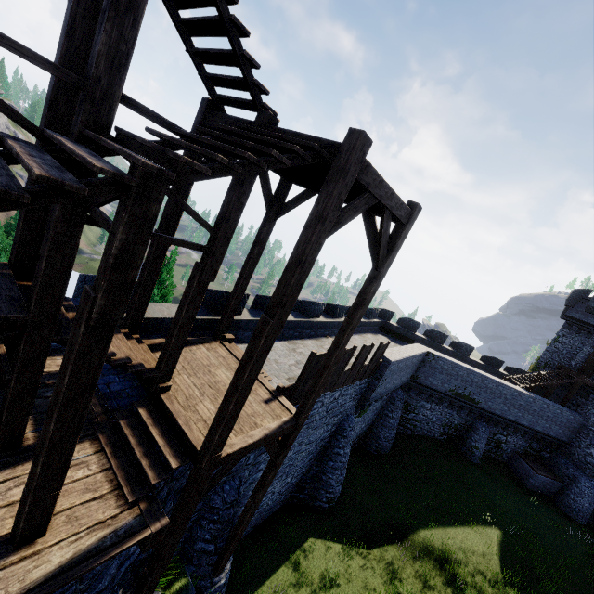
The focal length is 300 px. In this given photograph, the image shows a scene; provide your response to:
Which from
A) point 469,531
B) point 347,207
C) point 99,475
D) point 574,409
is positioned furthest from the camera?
point 574,409

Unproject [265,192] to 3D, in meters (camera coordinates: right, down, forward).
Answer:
(-0.88, -2.96, 8.41)

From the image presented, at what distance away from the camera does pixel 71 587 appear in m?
4.59

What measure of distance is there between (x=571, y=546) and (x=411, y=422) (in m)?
11.3

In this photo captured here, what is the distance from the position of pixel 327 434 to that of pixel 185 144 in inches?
587

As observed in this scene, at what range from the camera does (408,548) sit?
15.2 meters

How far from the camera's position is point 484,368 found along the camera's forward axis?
90.2 feet

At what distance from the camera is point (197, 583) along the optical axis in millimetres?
8961

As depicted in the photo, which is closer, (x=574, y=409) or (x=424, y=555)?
(x=424, y=555)

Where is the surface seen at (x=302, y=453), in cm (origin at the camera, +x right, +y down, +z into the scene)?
(23, 715, 1357)

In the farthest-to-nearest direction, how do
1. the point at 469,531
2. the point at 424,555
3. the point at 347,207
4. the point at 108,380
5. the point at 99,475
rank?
the point at 469,531
the point at 424,555
the point at 108,380
the point at 99,475
the point at 347,207

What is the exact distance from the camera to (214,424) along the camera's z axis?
519cm

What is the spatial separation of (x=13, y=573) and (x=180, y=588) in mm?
5436

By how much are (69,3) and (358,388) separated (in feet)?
50.6

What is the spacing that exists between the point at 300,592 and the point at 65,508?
38.0ft

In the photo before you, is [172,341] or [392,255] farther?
[392,255]

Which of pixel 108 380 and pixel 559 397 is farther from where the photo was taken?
pixel 559 397

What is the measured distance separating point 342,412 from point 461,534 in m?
10.1

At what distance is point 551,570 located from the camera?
15883 mm

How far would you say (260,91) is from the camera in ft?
16.5

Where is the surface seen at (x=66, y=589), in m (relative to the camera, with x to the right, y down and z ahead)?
(-3.47, 4.41, 4.47)

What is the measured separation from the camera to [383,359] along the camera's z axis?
1567 cm

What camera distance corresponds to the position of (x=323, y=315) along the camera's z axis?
17.7 m
